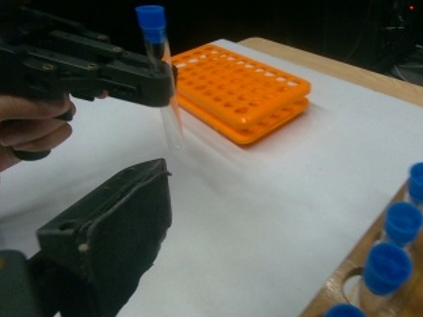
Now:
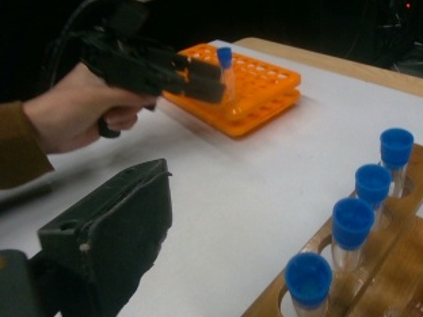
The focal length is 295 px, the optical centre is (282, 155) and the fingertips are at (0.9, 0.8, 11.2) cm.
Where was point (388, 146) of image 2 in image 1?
[417, 182]
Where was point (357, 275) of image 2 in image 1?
[384, 314]
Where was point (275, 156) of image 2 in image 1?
[284, 167]
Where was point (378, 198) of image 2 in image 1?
[409, 239]
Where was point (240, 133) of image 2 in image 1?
[249, 141]
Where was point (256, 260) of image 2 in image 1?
[268, 279]
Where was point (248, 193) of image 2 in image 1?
[257, 205]
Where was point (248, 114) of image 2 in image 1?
[258, 122]
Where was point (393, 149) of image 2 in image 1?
[422, 186]
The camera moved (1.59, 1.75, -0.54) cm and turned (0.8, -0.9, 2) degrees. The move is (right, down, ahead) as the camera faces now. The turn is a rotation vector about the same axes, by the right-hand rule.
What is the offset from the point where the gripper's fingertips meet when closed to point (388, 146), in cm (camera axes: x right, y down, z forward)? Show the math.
Match in image 1: (417, 182)
Lens distortion: small
With the camera's turn undone = (417, 182) rotated by (-0.8, 0.9, -2) degrees = (424, 182)
Shift in x = 424 - 388 = 36 px
Pixels from centre = 424 - 282 = 142 px
Depth = (focal length * move right - pixels from centre * move ahead) / shift = (295 * 1.59 - 142 * (-0.54)) / 36 = (469.05 - (-76.68)) / 36 = 545.73 / 36 = 15.2 cm
Right of the camera = (x - centre x) * depth / focal length = (388 - 282) * 15.2 / 295 = 5.5 cm
Down from the camera = (y - centre y) * depth / focal length = (146 - 155) * 15.2 / 295 = -0.5 cm
Offset = (right, down, depth) - fingertips = (5.5, -0.5, 15.2) - (0.9, 0.8, 11.2) = (4.6, -1.3, 4.0) cm
Would the fingertips close on that exact spot? no
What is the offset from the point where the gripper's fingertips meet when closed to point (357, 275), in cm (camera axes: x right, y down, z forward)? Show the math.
Match in image 1: (384, 314)
Lens distortion: small
With the camera's turn undone = (384, 314) rotated by (-0.8, 0.9, -2) degrees = (396, 316)
Shift in y = 316 - 275 = 41 px
Pixels from centre = 316 - 155 = 161 px
Depth = (focal length * move down - pixels from centre * move ahead) / shift = (295 * 1.75 - 161 * (-0.54)) / 41 = (516.25 - (-86.94)) / 41 = 603.19 / 41 = 14.7 cm
Right of the camera = (x - centre x) * depth / focal length = (357 - 282) * 14.7 / 295 = 3.7 cm
Down from the camera = (y - centre y) * depth / focal length = (275 - 155) * 14.7 / 295 = 6.0 cm
Offset = (right, down, depth) - fingertips = (3.7, 6.0, 14.7) - (0.9, 0.8, 11.2) = (2.8, 5.2, 3.5) cm
Would the fingertips close on that exact spot? no
